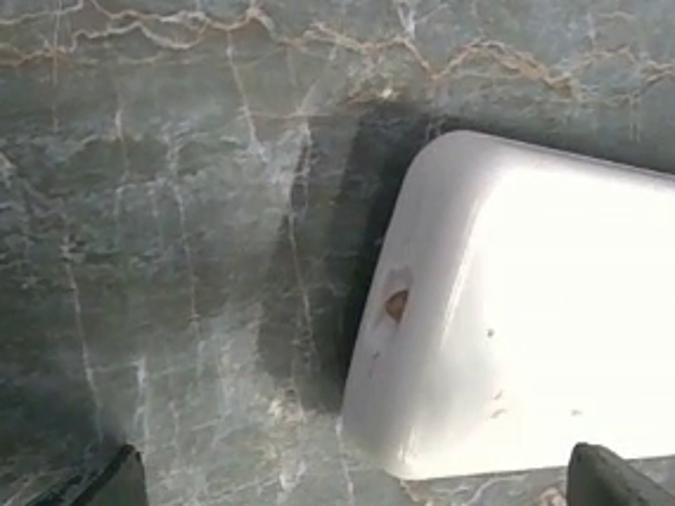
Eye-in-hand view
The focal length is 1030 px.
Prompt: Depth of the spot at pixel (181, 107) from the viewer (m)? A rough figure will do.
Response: Estimated at 0.14 m.

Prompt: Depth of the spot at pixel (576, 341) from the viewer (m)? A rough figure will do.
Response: Estimated at 0.17 m.

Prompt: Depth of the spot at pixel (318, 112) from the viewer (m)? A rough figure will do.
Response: Estimated at 0.15 m.

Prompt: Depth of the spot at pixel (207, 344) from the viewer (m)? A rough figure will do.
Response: Estimated at 0.15 m.

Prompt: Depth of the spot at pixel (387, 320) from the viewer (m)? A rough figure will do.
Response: Estimated at 0.15 m.

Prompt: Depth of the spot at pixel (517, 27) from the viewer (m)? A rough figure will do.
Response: Estimated at 0.17 m.

